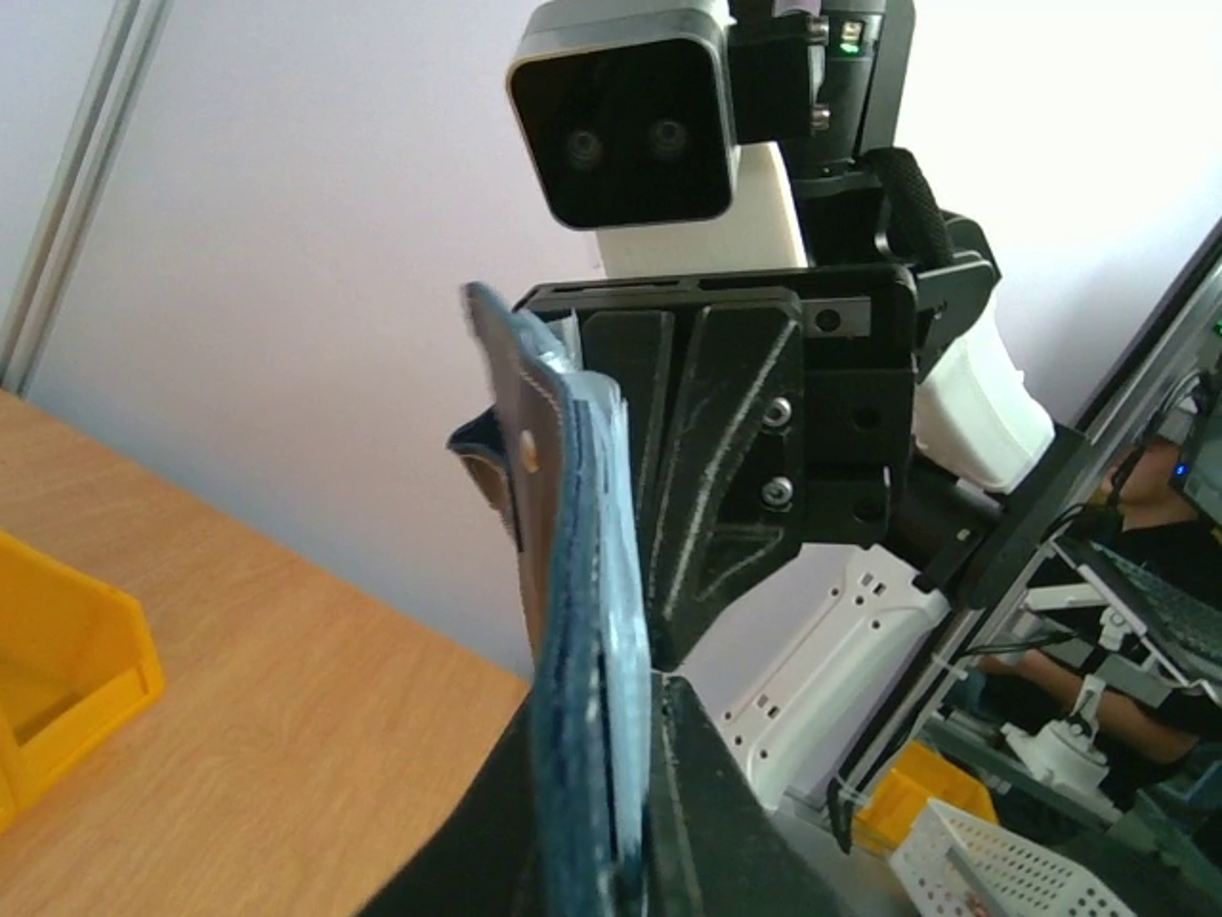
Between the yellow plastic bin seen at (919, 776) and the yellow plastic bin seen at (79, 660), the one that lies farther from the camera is the yellow plastic bin seen at (919, 776).
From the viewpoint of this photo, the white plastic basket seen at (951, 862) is 71 cm away.
